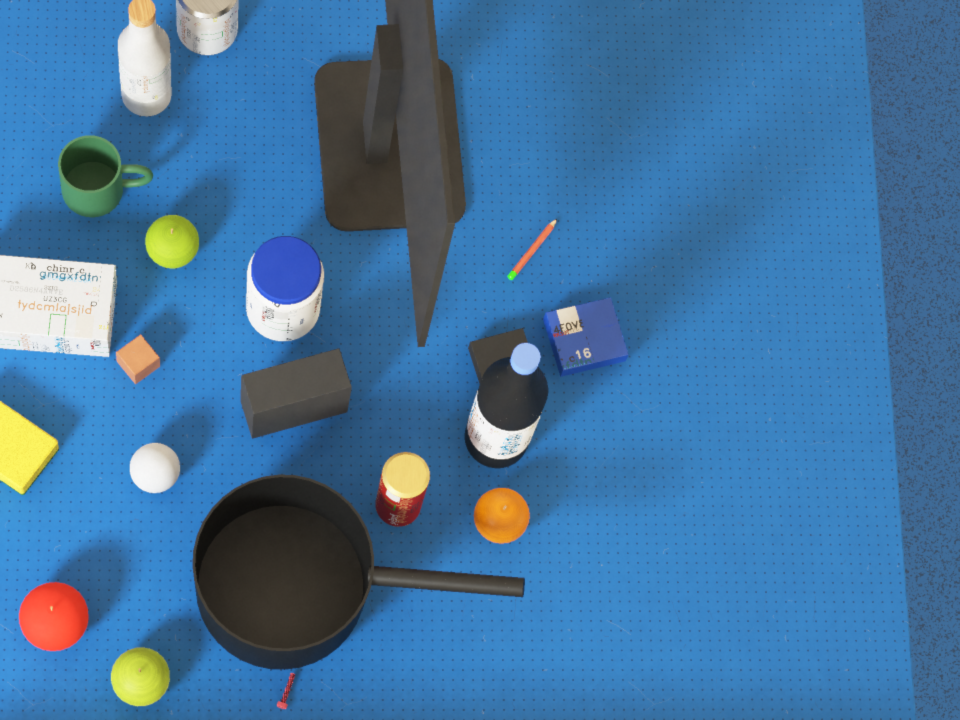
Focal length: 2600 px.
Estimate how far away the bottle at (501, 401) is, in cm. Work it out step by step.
True size ≈ 7.4 cm
Endpoints: (477, 392), (539, 417)
Apparent size = √((539 − 477)² + (417 − 392)²) = 67 px
Depth = focal length × true size / apparent size = 2600 × 7.4 / 67 = 287.2 cm
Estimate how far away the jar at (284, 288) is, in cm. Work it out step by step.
True size ≈ 8.4 cm
Endpoints: (247, 286), (321, 290)
Apparent size = √((321 − 247)² + (290 − 286)²) = 74 px
Depth = focal length × true size / apparent size = 2600 × 8.4 / 74 = 295.1 cm
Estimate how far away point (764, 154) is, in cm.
320.2
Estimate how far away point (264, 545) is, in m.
2.98
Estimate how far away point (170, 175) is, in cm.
311.6
